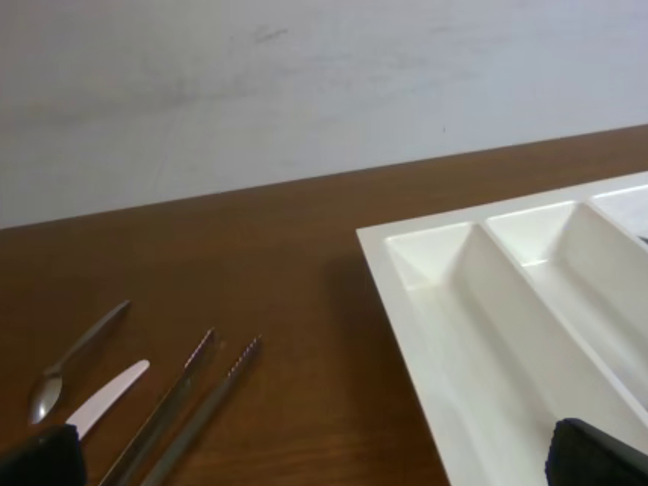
The left/right gap between the gripper fingers and the metal utensil at (47, 391) measures 7.8in left.
The tray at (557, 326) sits 11.2in from the camera.
For the fingers to line up with the tray, the hand should shift 5.4in right.
